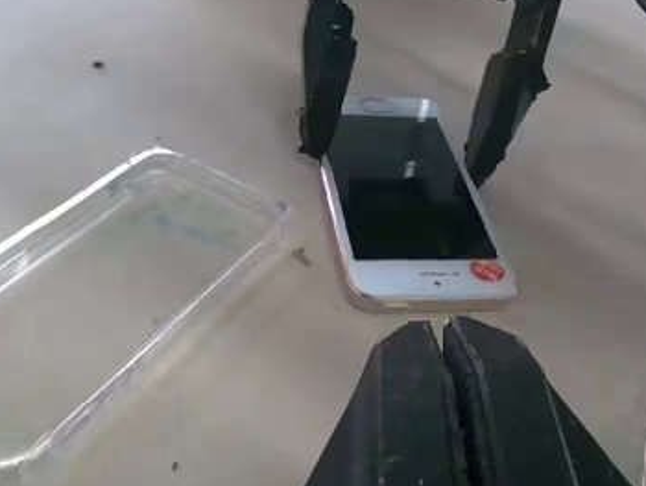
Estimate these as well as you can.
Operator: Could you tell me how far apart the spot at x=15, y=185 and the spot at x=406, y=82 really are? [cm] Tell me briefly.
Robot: Roughly 16.2 centimetres.
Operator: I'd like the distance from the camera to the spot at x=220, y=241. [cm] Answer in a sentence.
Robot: It's about 21.9 centimetres away.
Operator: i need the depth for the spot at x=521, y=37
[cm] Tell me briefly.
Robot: Looks like 25.0 centimetres.
